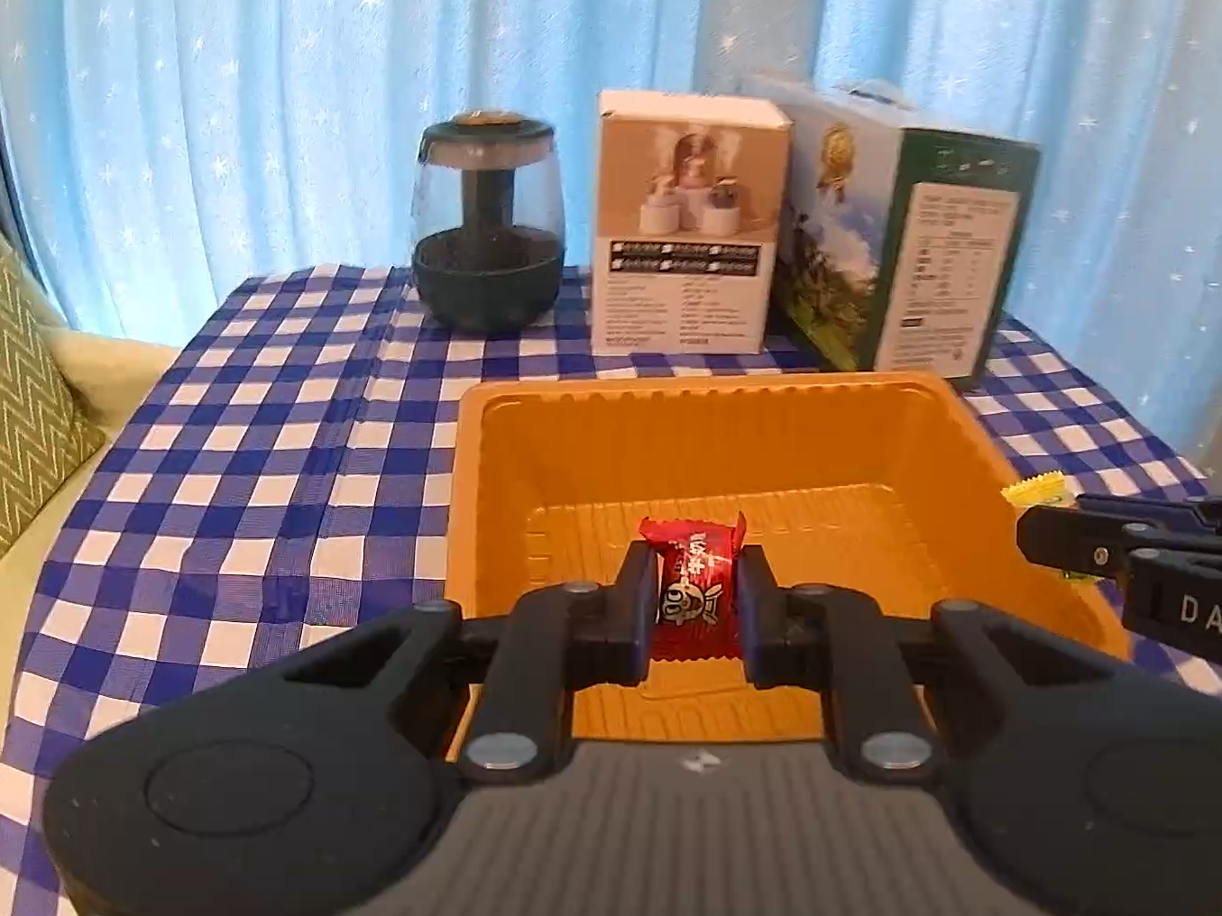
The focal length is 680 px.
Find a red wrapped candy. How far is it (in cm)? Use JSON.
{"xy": [695, 586], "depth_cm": 13.5}
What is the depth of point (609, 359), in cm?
50.5
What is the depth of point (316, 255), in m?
0.817
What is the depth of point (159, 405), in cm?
38.2
